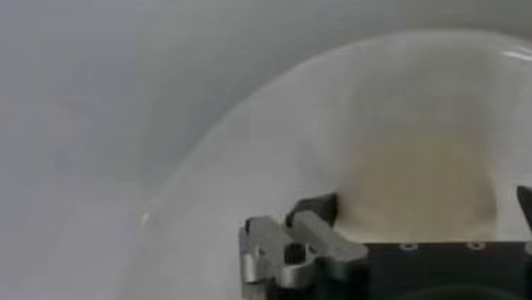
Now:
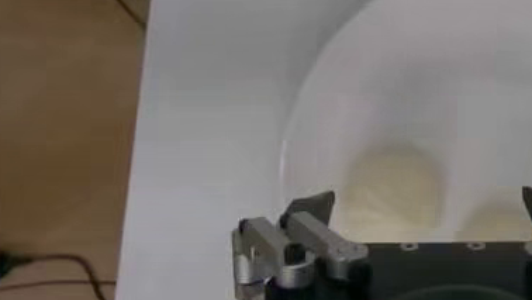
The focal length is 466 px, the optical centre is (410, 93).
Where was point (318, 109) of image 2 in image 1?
[180, 249]
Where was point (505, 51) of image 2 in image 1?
[479, 153]
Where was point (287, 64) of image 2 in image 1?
[139, 173]
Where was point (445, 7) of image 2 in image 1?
[384, 91]
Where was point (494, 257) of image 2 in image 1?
on the gripper
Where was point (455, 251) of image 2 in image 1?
on the gripper
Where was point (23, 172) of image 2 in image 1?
out of view
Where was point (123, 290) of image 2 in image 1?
out of view
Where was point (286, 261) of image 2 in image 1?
on the gripper
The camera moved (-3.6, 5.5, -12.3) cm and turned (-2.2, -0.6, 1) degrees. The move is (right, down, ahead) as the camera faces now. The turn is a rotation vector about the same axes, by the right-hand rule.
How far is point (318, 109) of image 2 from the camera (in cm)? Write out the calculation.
In image 1: (180, 249)
Lens distortion: small
With the camera's turn undone = (180, 249) rotated by (2.2, 0.6, -1) degrees = (191, 232)
Shift in x = 191 - 318 = -127 px
Pixels from centre = 191 - 410 = -219 px
Depth = (focal length * move right - pixels from centre * move ahead) / shift = (466 * (-3.6) - (-219) * (-12.3)) / (-127) = (-1677.6 - 2693.7) / (-127) = -4371.3 / (-127) = 34.4 cm
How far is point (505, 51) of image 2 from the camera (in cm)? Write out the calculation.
In image 1: (479, 153)
Lens distortion: small
With the camera's turn undone = (479, 153) rotated by (2.2, 0.6, -1) degrees = (485, 134)
Shift in y = 134 - 51 = 83 px
Pixels from centre = 134 - 93 = 41 px
Depth = (focal length * move down - pixels from centre * move ahead) / shift = (466 * 5.5 - 41 * (-12.3)) / 83 = (2563 - (-504.3)) / 83 = 3067.3 / 83 = 37.0 cm
